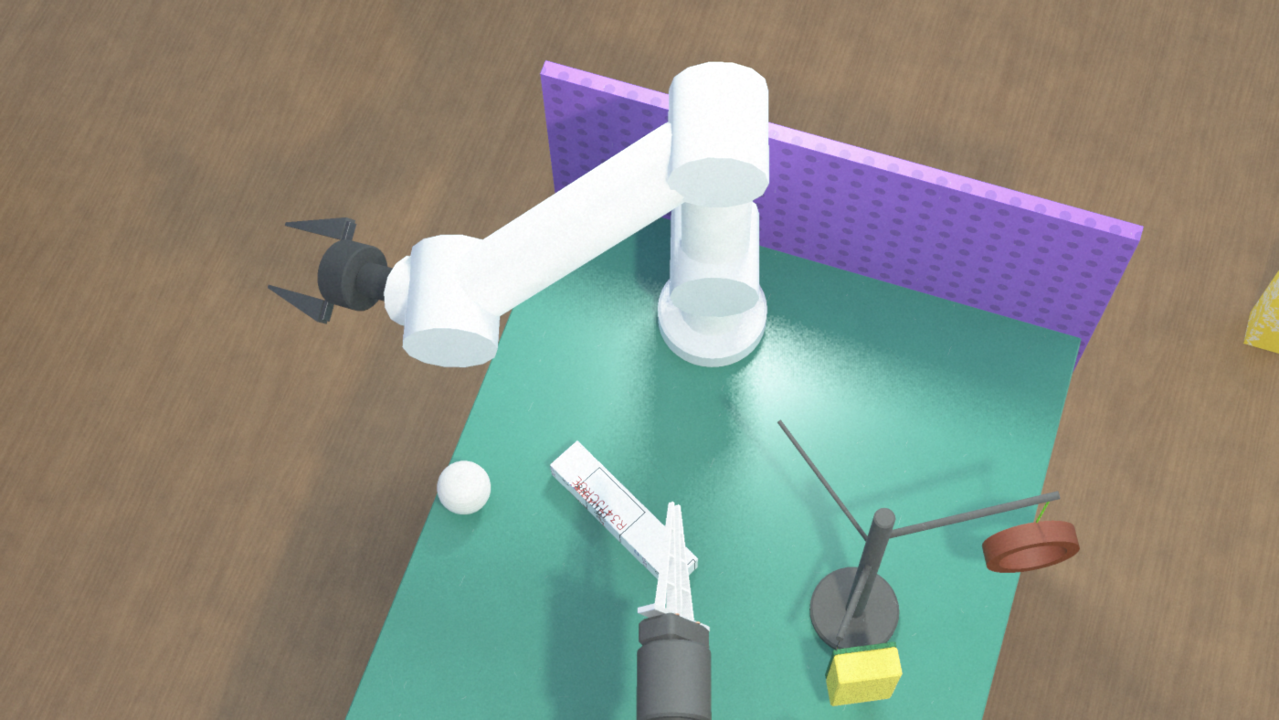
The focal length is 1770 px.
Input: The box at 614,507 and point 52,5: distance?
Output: ~1.96 meters
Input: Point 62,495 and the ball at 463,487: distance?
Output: ~1.21 meters
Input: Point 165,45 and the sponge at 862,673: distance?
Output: ~2.15 meters
